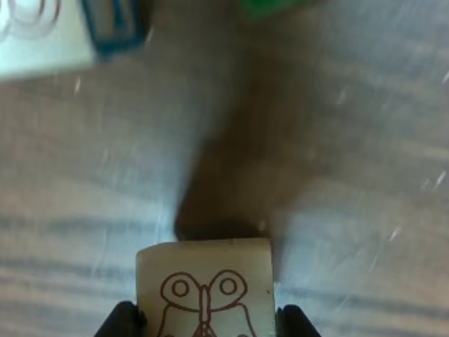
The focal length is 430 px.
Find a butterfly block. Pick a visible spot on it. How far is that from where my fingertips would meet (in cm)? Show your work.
Where the fingertips would meet: at (223, 327), depth ≈ 9.5 cm
Butterfly block: at (206, 288), depth ≈ 9.3 cm
Ahead = object depth - fingertip depth = 9.3 - 9.5 = -0.2 cm
Right of the fingertips ≈ -0.4 cm
Down from the fingertips ≈ -0.9 cm
Total distance = sqrt(ahead^2 + right^2 + down^2) = sqrt((-0.2)^2 + (-0.4)^2 + (-0.9)^2) = 1.0 cm
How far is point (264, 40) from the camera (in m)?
0.104
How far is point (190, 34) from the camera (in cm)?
10.6
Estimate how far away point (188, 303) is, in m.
0.092
